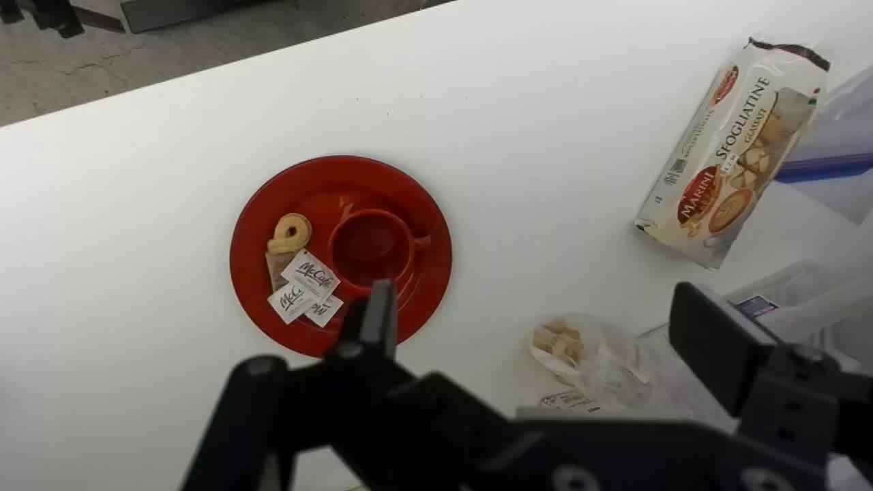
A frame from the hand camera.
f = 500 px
Distance between the red cup at (x=372, y=247) and the red plate at (x=417, y=301) please
Use a full sentence.
Answer:
The real-world distance between the red cup and the red plate is approximately 9 cm.
What's the camera's distance to the long white counter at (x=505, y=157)? Use a full sentence.
Answer:
The estimated depth of the long white counter from the camera is 61 cm.
Need depth of the red cup from the camera. Use a full sentence.
Answer:
Measured from the camera, the red cup is 59 cm away.
The pastry pack length? Use a full sentence.
Answer:
Taking its longest dimension, the pastry pack measures about 27 cm.
